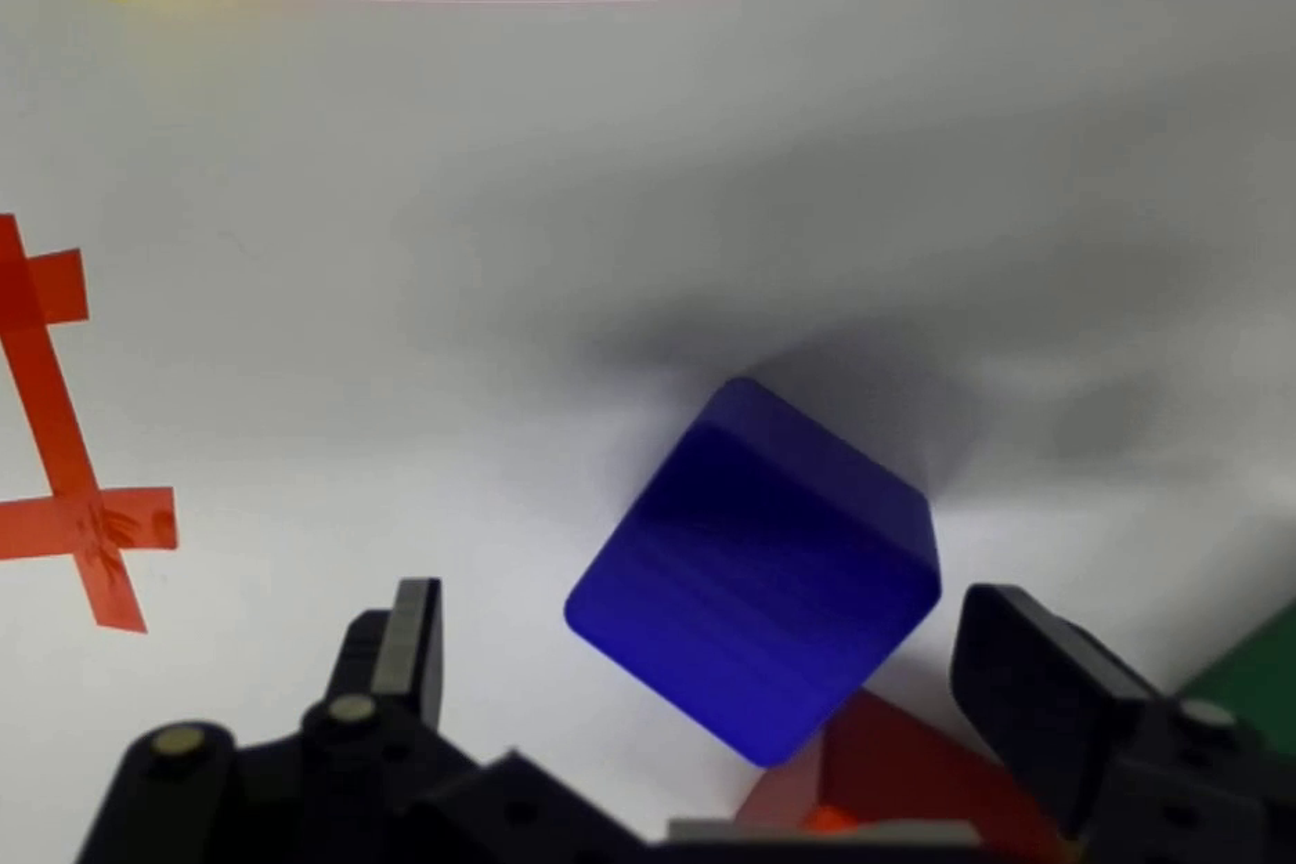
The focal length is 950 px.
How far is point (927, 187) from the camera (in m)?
0.181
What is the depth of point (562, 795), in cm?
9.4
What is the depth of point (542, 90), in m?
0.200
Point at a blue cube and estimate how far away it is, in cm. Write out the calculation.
Position in the image: (755, 589)
Opposite edges: (646, 487), (881, 660)
Span in pixels = √((881 - 646)² + (660 - 487)²) = 292 px
Actual span ≈ 4.9 cm
Depth = focal length × actual span / span in pixels = 950 × 4.9 / 292 = 15.9 cm
